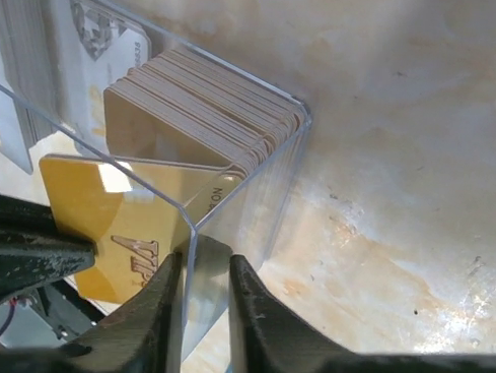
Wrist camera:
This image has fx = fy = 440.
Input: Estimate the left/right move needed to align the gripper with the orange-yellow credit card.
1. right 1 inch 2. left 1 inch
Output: 2.
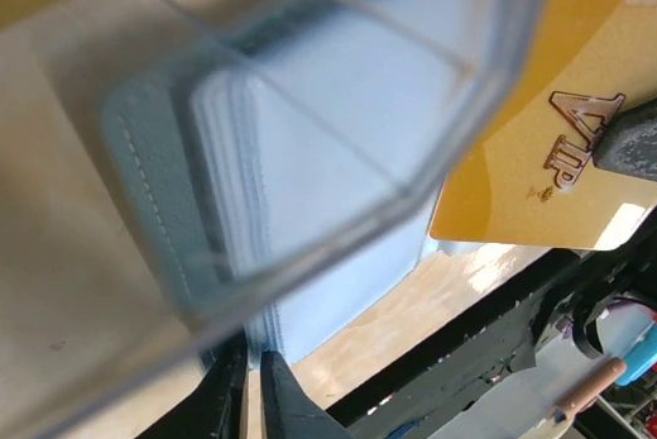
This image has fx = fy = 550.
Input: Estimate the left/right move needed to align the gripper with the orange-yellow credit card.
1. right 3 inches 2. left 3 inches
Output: 1.
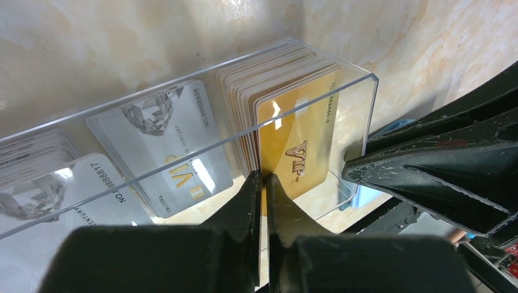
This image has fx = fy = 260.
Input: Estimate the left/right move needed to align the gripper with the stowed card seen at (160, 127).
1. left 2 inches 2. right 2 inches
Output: 1.
